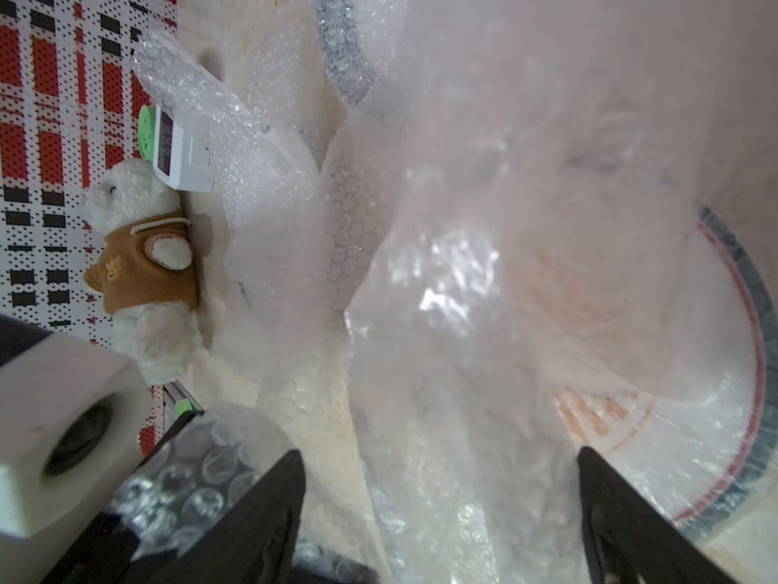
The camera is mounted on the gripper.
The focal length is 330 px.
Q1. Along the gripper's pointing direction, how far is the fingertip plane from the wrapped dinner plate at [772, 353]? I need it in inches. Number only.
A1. 1.5

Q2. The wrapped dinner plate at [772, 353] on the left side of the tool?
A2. No

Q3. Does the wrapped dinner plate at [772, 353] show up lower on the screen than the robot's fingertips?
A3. No

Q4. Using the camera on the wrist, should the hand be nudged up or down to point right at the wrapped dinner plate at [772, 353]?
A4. up

